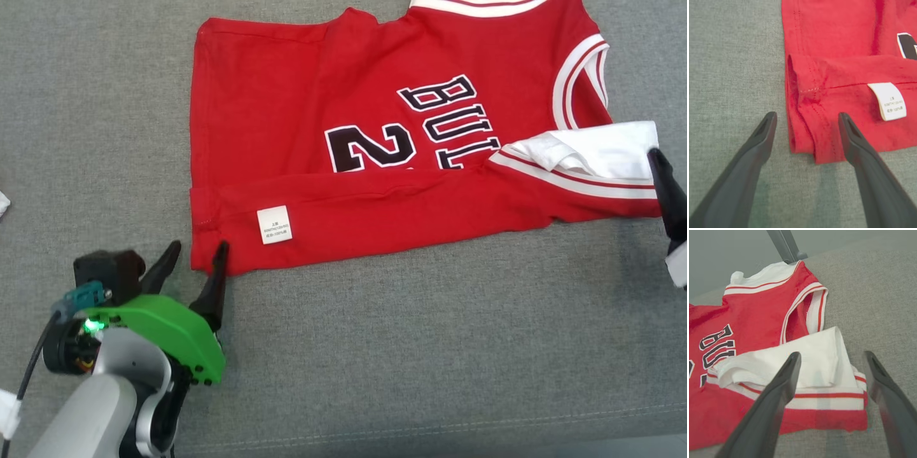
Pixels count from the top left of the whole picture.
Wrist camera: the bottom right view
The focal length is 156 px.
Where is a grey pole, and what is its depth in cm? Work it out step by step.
Position in the image: (784, 244)
Endpoints: (776, 249), (794, 239)
Span in pixels = sqrt((794 - 776)^2 + (249 - 239)^2) = 21 px
Real span: about 7.4 cm
Distance = focal length * real span / span in pixels = 156 * 7.4 / 21 = 55.0 cm
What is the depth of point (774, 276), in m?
0.279
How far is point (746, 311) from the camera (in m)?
0.237
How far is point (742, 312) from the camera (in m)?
0.235
